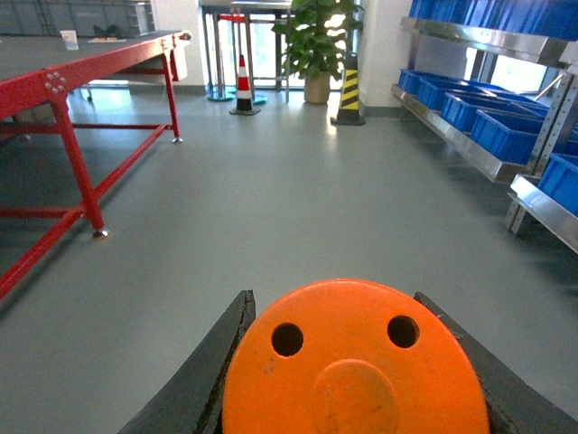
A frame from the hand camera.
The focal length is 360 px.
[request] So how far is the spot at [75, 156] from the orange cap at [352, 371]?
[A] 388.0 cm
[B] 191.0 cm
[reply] [B] 191.0 cm
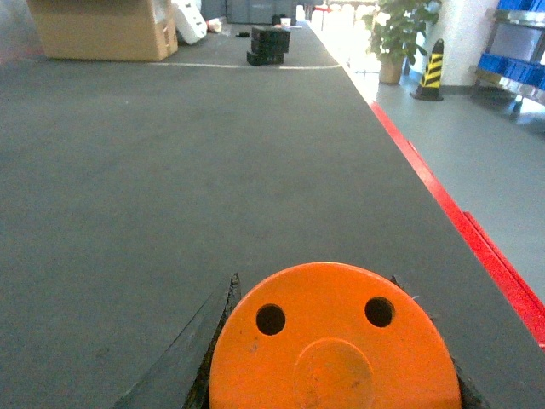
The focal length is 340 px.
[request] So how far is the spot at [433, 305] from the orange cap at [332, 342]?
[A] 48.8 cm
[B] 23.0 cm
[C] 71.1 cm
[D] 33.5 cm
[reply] [D] 33.5 cm
